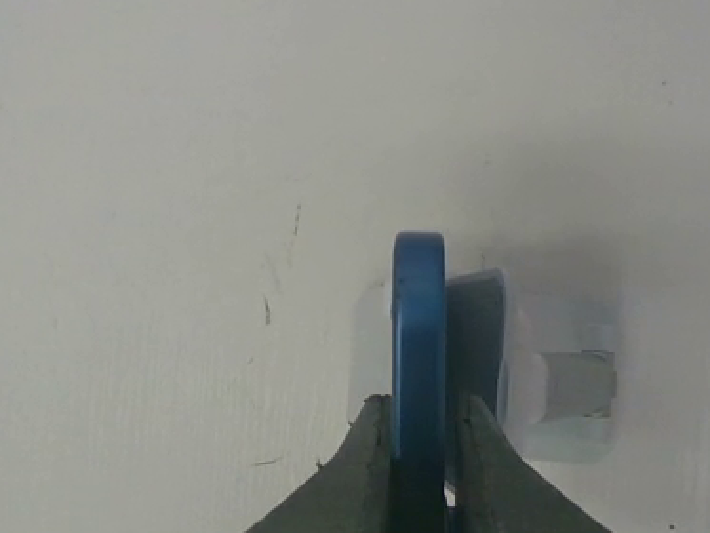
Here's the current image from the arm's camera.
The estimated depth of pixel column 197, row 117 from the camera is 0.367 metres.
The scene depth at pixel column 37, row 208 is 0.396 metres.
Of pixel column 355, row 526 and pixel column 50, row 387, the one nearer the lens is pixel column 355, row 526.
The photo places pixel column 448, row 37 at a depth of 0.325 metres.
